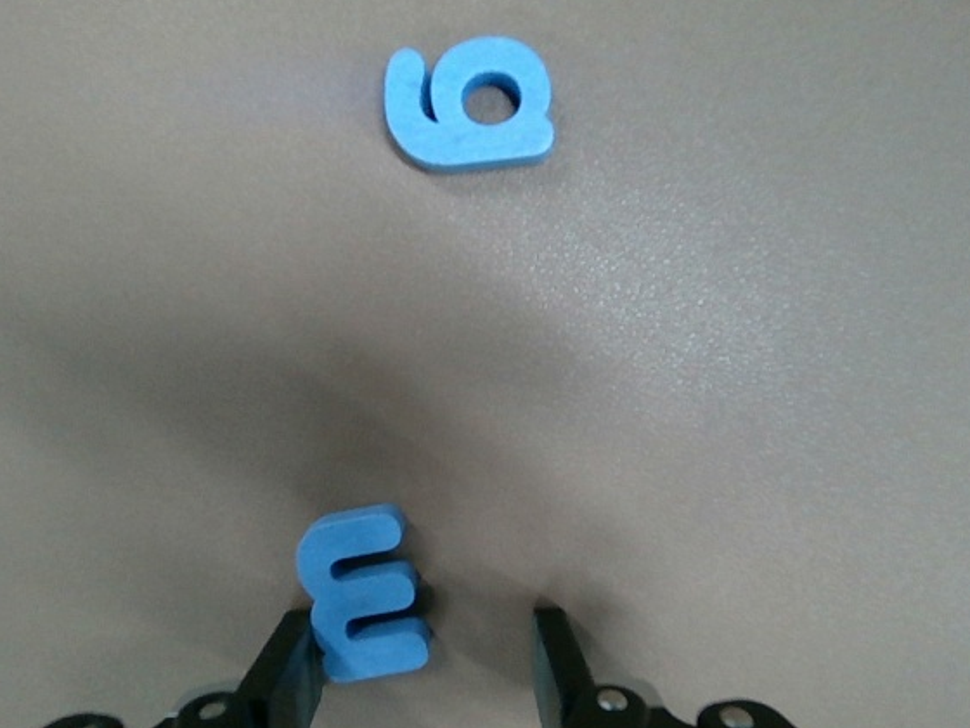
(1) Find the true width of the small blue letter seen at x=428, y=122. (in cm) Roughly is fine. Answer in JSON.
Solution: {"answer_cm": 3}
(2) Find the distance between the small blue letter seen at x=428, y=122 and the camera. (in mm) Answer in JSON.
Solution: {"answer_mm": 132}
